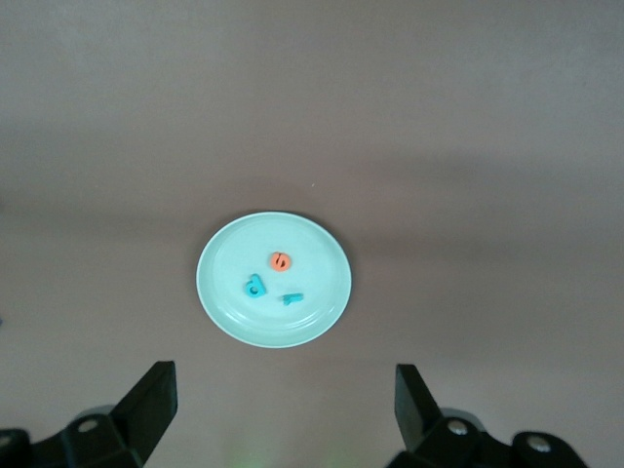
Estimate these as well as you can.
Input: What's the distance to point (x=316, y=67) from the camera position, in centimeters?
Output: 41 cm
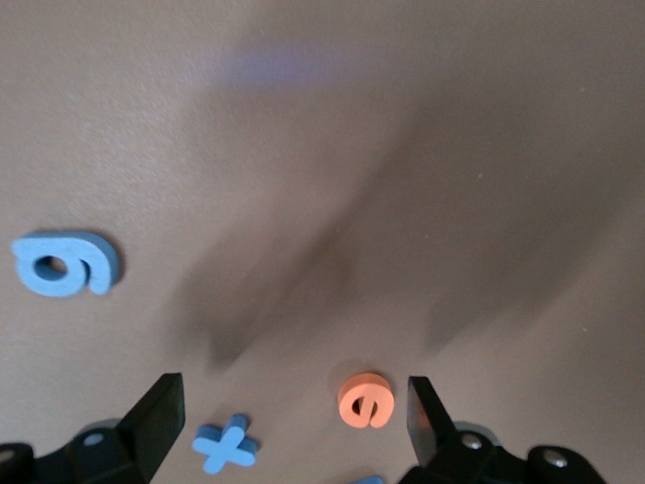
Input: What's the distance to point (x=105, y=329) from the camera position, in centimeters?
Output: 16 cm
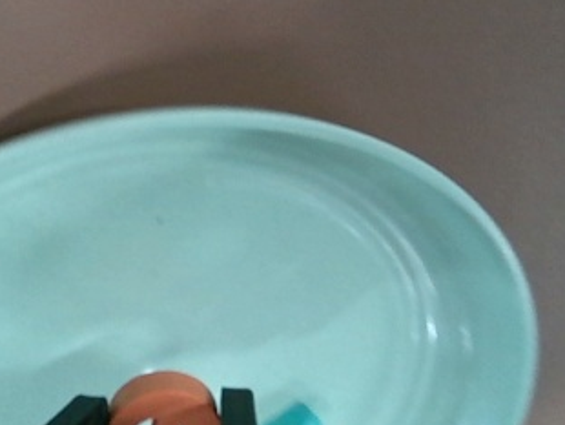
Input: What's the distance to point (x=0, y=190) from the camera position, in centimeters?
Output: 14 cm
